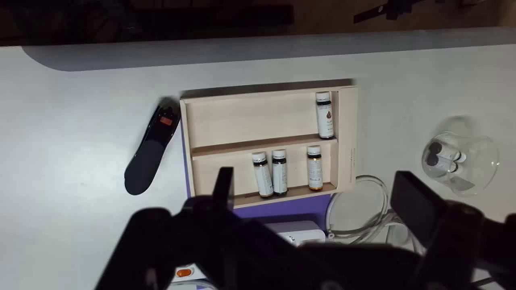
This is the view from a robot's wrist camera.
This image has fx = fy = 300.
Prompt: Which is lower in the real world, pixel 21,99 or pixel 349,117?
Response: Pixel 21,99.

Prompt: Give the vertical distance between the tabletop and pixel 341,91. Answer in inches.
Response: Around 1.0 inches.

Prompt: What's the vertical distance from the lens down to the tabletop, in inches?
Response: Around 18.2 inches.

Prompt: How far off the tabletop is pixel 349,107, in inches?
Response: Around 1.1 inches.

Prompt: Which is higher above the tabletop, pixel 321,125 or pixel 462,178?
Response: Pixel 462,178.

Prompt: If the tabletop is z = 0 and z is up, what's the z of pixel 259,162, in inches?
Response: Around 0.7 inches.

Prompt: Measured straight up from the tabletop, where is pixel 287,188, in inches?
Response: Around 0.7 inches.

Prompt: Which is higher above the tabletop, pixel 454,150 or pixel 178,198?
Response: Pixel 454,150.

